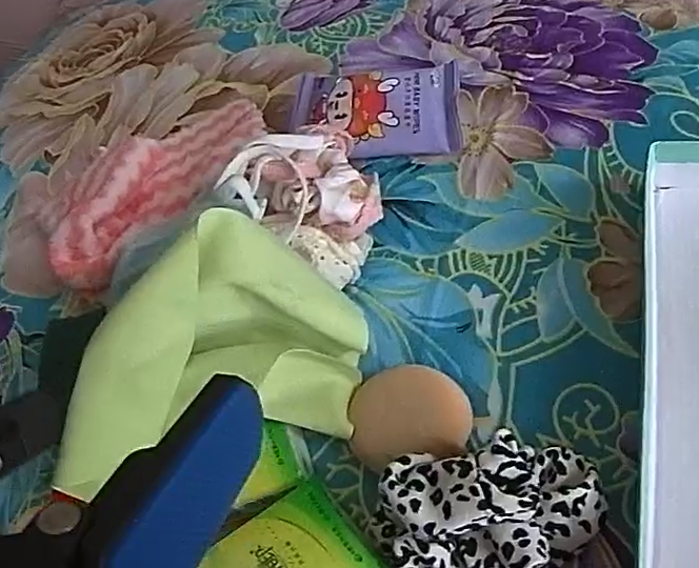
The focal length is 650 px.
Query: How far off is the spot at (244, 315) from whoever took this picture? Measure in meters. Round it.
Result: 0.25 meters from the camera.
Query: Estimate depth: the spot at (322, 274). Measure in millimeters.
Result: Approximately 282 millimeters.
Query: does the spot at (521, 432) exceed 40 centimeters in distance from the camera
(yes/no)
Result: no
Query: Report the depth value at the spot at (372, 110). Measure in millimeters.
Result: 355 millimeters.
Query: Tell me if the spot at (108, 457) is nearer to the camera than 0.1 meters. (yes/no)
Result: no
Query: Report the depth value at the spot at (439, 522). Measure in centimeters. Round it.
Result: It's 20 centimeters away.
